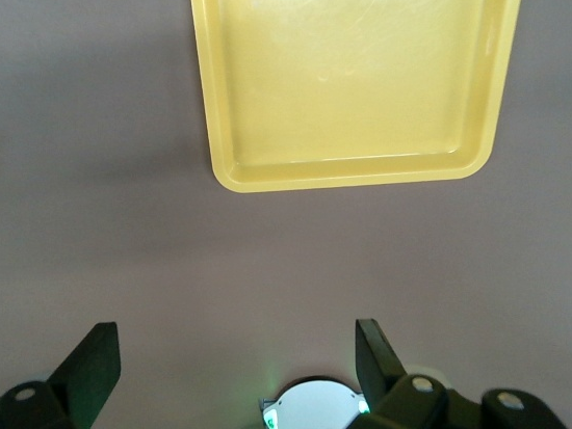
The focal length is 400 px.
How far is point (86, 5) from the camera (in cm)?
42.4
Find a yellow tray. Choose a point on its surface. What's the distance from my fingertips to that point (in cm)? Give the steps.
Where the fingertips would meet: at (238, 327), depth: about 16.4 cm
Yellow tray: at (353, 54), depth: about 44.7 cm
Forward = object depth - fingertip depth = 44.7 - 16.4 = 28.3 cm
Right of the fingertips: about 10.9 cm
Down from the fingertips: about -20.1 cm
Straight-line distance = sqrt(forward^2 + right^2 + down^2) = sqrt(28.3^2 + 10.9^2 + (-20.1)^2) = 36.4 cm
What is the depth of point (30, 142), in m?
0.489
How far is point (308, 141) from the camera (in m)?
0.492
